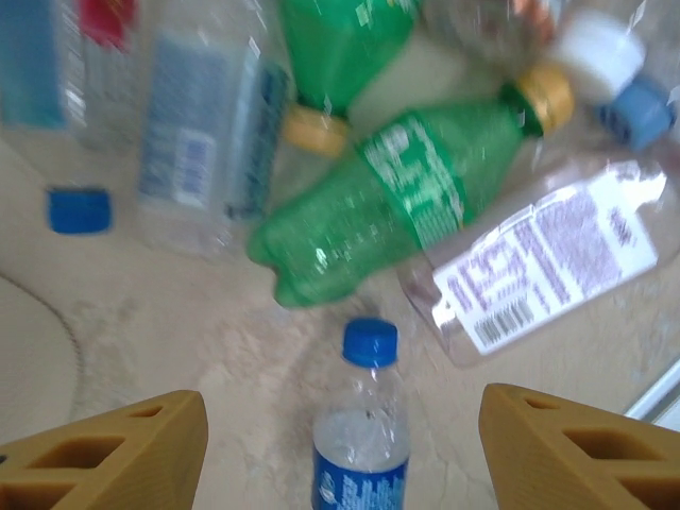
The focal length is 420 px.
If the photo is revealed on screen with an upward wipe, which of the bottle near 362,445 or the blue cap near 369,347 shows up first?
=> The bottle
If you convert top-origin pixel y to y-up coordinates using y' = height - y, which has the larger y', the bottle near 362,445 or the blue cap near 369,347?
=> The blue cap
